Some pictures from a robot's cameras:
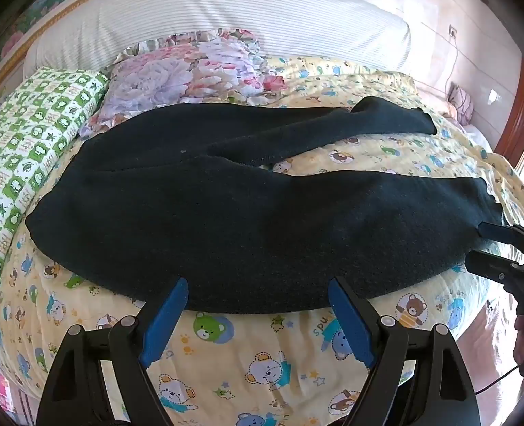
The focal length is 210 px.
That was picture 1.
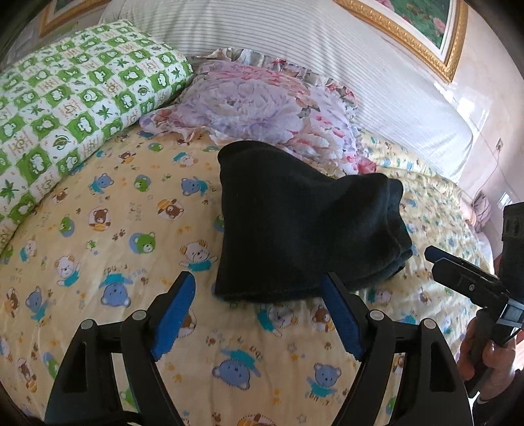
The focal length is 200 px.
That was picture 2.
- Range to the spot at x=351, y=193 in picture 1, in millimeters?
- It's about 200 mm away.
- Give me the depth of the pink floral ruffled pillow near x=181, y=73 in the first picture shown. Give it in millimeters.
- 358 mm.
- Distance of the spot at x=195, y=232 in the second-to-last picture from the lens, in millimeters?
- That's 178 mm.
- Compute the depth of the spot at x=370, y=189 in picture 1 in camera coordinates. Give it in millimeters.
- The spot at x=370, y=189 in picture 1 sits about 199 mm away.
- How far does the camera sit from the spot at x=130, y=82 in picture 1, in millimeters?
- Its depth is about 343 mm.
